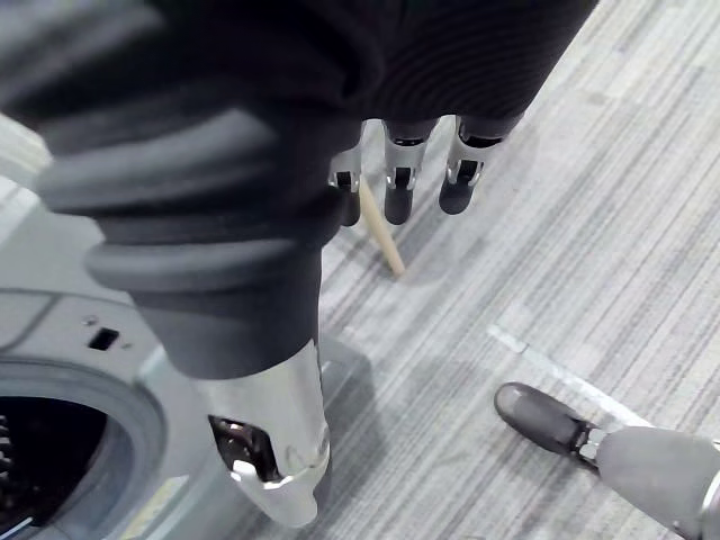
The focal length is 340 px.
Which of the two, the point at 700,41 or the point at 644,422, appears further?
the point at 700,41

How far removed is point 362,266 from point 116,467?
50.6cm

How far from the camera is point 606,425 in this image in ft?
1.583

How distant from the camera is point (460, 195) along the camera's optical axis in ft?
0.554

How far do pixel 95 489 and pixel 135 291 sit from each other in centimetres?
42.9

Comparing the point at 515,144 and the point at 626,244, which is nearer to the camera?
the point at 626,244

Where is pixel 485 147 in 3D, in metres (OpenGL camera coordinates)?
(0.052, 0.052, -0.131)

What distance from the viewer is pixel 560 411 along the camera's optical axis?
1.592 ft

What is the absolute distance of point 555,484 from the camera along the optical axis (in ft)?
1.567

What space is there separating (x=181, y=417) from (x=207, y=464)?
10.5 centimetres

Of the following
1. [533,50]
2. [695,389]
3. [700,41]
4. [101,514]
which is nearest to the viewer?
[533,50]

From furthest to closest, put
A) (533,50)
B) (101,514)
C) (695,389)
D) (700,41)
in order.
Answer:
(700,41), (695,389), (101,514), (533,50)

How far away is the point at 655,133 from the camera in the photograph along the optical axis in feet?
1.962

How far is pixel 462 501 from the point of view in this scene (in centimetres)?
50.6

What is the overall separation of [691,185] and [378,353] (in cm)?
59.0

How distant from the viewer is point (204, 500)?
43.4 centimetres

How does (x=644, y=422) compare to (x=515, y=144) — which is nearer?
(x=644, y=422)

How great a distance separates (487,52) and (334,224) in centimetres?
4.5

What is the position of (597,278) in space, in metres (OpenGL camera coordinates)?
(0.400, 0.006, -0.550)

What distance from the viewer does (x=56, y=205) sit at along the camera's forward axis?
1.78 inches

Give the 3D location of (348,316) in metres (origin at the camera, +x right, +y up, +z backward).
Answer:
(-0.005, -0.069, -0.680)

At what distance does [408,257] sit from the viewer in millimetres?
682

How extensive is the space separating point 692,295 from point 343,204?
672 millimetres
